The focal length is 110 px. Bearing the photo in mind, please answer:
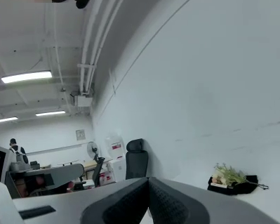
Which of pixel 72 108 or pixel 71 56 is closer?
pixel 71 56

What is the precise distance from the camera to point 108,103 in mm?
2556

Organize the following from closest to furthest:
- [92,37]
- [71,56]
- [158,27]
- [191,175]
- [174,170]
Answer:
[191,175] < [174,170] < [158,27] < [92,37] < [71,56]

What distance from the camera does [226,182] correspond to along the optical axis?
15.46 inches

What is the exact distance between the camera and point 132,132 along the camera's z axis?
1.579m

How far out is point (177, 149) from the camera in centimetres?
86.3

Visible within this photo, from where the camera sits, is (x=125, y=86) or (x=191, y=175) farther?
(x=125, y=86)

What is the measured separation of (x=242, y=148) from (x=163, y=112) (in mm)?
701

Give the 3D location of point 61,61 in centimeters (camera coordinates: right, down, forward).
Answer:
(-228.8, -151.7, 264.1)

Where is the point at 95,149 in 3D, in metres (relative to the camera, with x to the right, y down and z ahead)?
(-2.037, 1.680, 4.465)

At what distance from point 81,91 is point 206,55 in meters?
3.240

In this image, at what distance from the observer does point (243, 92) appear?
44.0cm

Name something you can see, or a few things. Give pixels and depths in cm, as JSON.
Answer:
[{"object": "plant tray", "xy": [235, 182], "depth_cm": 37.0}]

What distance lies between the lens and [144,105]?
1277 mm

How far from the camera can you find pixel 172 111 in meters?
0.910

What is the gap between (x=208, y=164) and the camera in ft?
1.986

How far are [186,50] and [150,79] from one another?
494 millimetres

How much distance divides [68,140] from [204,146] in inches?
230.62
